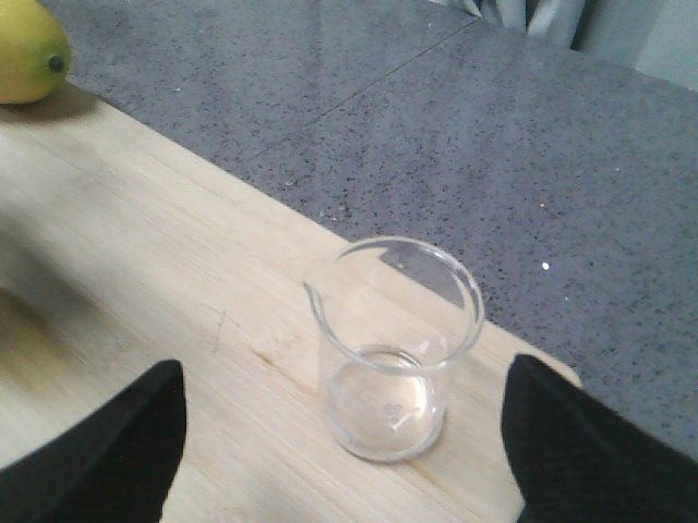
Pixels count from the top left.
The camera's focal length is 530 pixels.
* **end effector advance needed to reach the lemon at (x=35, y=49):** 0.205 metres
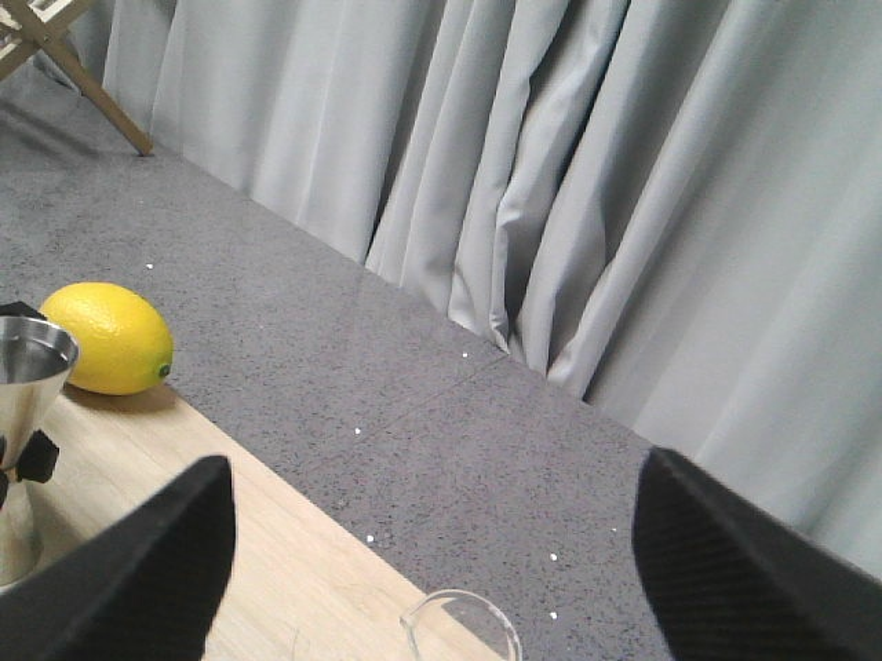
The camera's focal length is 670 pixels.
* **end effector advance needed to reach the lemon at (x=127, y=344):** 0.272 metres
